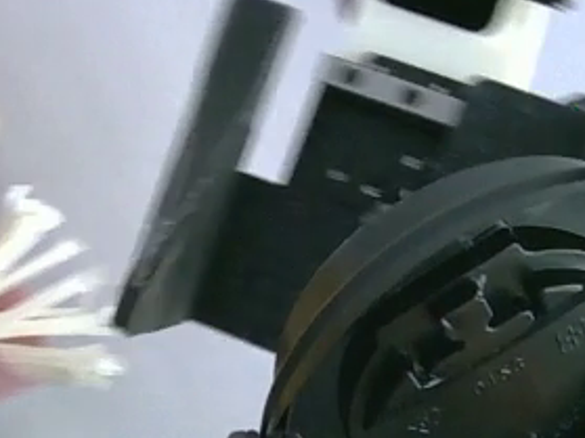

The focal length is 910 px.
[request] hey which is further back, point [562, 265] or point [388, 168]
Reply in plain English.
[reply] Probably point [388, 168].
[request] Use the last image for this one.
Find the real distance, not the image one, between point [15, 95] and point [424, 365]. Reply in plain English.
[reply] 690 mm
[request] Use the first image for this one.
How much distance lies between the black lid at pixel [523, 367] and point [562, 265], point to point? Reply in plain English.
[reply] ~22 mm
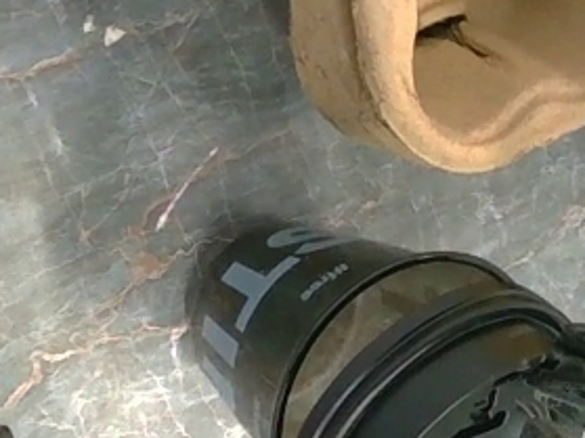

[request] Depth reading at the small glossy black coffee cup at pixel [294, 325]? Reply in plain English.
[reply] It's about 236 mm away.
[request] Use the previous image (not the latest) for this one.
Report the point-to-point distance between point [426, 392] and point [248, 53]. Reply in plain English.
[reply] I get 153 mm.
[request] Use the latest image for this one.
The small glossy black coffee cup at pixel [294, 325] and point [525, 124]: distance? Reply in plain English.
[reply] It comes to 87 mm.
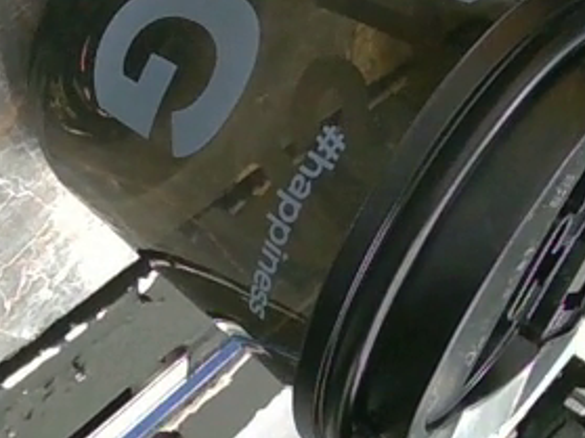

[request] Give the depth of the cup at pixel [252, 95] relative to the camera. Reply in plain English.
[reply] Depth: 151 mm.
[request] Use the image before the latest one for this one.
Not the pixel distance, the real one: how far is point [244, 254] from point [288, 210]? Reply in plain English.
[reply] About 34 mm apart.
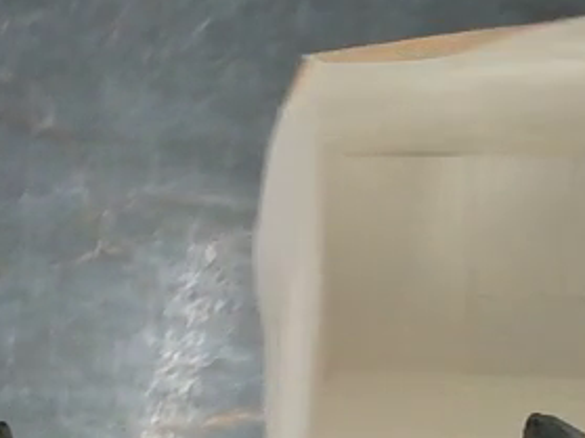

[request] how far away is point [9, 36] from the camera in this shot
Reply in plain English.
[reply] I'd say 463 mm.
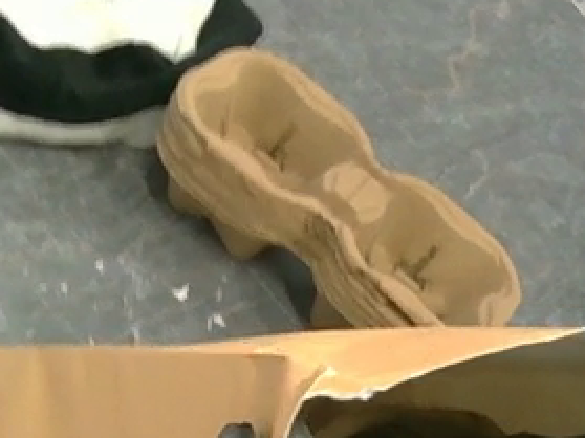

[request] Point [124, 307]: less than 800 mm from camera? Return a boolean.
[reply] True
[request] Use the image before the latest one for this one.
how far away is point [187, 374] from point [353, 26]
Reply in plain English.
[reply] ~190 mm
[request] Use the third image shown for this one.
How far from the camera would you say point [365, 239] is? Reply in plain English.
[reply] Around 124 mm.
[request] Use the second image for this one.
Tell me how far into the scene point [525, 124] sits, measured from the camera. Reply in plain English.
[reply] That's 259 mm.
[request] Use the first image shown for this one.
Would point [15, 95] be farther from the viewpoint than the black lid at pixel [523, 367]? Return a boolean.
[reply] True
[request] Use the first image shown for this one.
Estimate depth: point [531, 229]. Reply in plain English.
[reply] Looks like 142 mm.
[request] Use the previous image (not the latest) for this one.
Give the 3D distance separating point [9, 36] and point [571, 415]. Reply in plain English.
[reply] The distance is about 324 mm.
